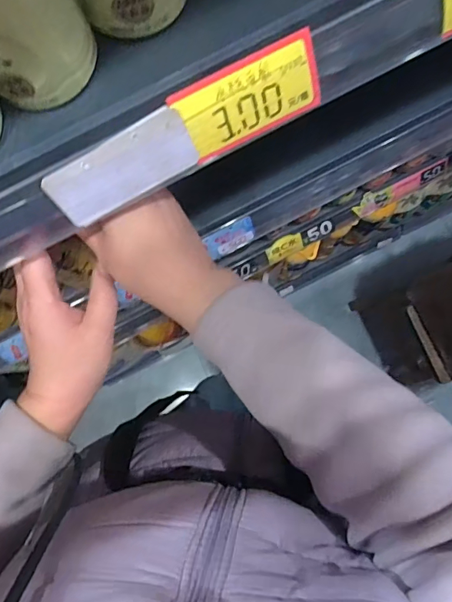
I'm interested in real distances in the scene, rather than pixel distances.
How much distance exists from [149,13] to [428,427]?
0.27 metres

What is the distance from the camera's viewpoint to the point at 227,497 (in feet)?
0.92

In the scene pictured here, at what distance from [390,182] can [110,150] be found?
0.67 meters

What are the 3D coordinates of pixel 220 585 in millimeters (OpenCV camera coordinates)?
(-3, 139, 225)

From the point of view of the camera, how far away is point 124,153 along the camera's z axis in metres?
0.26

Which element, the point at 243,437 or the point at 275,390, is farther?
the point at 243,437

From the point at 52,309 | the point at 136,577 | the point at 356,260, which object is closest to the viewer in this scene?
the point at 136,577

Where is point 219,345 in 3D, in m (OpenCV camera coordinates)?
(-0.004, 0.028, 0.292)

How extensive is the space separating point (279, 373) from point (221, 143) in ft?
0.47

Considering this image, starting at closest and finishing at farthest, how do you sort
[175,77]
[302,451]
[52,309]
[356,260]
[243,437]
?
[175,77]
[302,451]
[52,309]
[243,437]
[356,260]

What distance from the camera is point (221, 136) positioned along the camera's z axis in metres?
0.27

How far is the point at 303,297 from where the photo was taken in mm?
1248

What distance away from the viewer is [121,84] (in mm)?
256

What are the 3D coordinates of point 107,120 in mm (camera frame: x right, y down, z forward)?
(-64, -99, 253)

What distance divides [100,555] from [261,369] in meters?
0.13

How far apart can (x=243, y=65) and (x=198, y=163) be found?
0.193 ft

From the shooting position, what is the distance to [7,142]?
254 millimetres

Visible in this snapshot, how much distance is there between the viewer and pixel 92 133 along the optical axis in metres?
0.25

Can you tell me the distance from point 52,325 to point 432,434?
0.25 meters

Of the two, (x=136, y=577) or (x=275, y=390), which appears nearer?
(x=136, y=577)

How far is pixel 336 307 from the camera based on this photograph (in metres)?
1.30

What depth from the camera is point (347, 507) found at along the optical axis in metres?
0.28

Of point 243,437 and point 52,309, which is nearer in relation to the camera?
point 52,309
